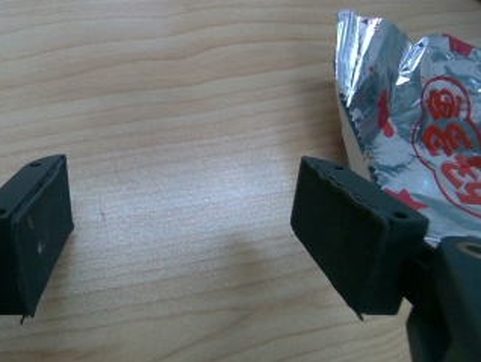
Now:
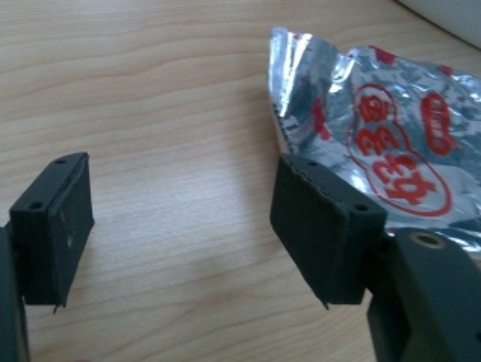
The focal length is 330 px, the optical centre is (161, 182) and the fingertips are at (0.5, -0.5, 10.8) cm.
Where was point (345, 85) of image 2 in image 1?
[412, 77]
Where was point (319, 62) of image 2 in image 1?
[388, 51]
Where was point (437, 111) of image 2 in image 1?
out of view
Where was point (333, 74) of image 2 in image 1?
[401, 65]
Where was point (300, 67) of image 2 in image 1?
[367, 55]
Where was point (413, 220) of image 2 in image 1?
out of view
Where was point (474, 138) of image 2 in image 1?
out of view
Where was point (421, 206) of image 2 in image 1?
out of view
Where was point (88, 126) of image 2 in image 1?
[134, 112]
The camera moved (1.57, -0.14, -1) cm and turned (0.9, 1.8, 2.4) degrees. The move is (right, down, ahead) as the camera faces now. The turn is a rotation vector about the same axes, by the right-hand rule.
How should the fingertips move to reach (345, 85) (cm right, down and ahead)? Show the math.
Same point in image 1: (412, 77)
Lens distortion: small
With the camera's turn undone = (412, 77) rotated by (-0.9, -1.8, -2.4) degrees = (390, 75)
Disparity in x = 390 - 345 = 45 px
Pixels from centre = 390 - 161 = 229 px
Depth = (focal length * move right - pixels from centre * move ahead) / disparity = (330 * 1.57 - 229 * (-1)) / 45 = (518.1 - (-229)) / 45 = 747.1 / 45 = 16.6 cm
Right of the camera = (x - centre x) * depth / focal length = (345 - 161) * 16.6 / 330 = 9.3 cm
Down from the camera = (y - centre y) * depth / focal length = (85 - 182) * 16.6 / 330 = -4.9 cm
From the fingertips = (right, down, depth) - fingertips = (9.3, -4.9, 16.6) - (0.5, -0.5, 10.8) = (8.8, -4.4, 5.8) cm
Is that point where the fingertips would close? no
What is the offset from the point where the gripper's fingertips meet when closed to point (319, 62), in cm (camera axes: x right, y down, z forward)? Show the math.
Same point in image 1: (388, 51)
Lens distortion: small
With the camera's turn undone = (388, 51) rotated by (-0.9, -1.8, -2.4) degrees = (366, 51)
Disparity in x = 366 - 319 = 47 px
Pixels from centre = 366 - 161 = 205 px
Depth = (focal length * move right - pixels from centre * move ahead) / disparity = (330 * 1.57 - 205 * (-1)) / 47 = (518.1 - (-205)) / 47 = 723.1 / 47 = 15.4 cm
Right of the camera = (x - centre x) * depth / focal length = (319 - 161) * 15.4 / 330 = 7.4 cm
Down from the camera = (y - centre y) * depth / focal length = (62 - 182) * 15.4 / 330 = -5.6 cm
From the fingertips = (right, down, depth) - fingertips = (7.4, -5.6, 15.4) - (0.5, -0.5, 10.8) = (6.9, -5.1, 4.6) cm
Is that point where the fingertips would close? no
